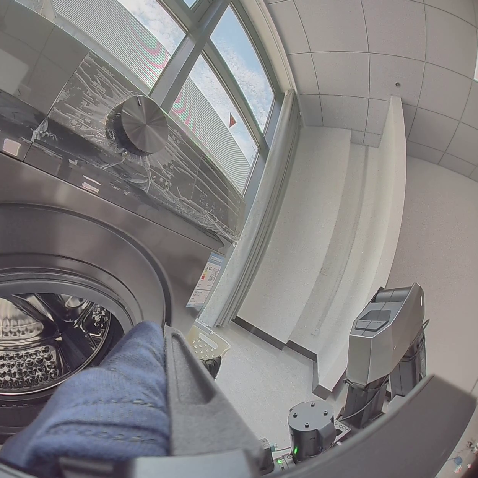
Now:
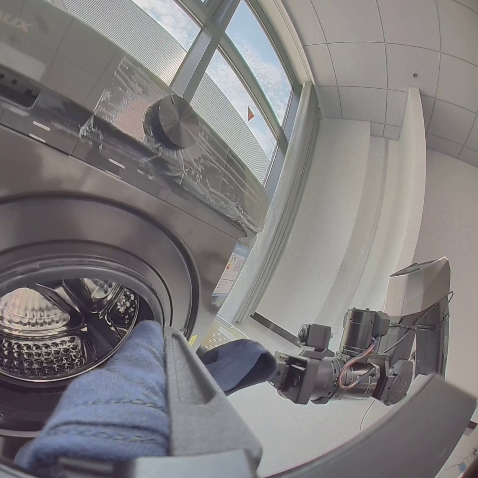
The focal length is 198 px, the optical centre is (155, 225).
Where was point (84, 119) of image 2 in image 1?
[38, 122]
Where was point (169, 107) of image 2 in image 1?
[134, 109]
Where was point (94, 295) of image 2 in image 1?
[68, 304]
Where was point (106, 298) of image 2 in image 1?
[80, 306]
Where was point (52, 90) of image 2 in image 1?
[1, 90]
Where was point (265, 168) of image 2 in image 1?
[246, 174]
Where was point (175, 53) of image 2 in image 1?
[160, 58]
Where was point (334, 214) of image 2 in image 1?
[313, 219]
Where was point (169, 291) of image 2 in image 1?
[139, 304]
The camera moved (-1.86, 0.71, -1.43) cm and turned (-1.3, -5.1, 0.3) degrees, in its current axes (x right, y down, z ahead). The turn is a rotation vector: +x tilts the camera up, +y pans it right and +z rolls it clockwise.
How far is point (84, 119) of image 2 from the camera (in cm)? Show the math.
In image 1: (38, 122)
Lens distortion: too large to triangulate
Estimated depth: about 14.8 cm
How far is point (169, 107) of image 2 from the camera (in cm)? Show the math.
In image 1: (134, 109)
Lens distortion: too large to triangulate
Estimated depth: about 18.2 cm
